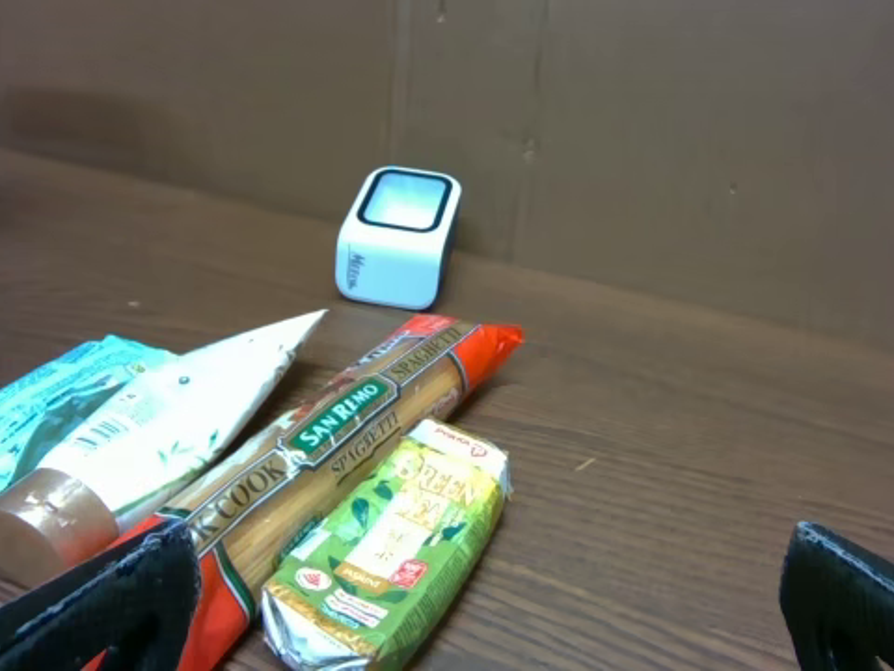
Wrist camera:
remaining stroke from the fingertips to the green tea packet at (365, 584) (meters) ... 0.111
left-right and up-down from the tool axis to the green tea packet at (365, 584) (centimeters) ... left 5.0 / down 12.6
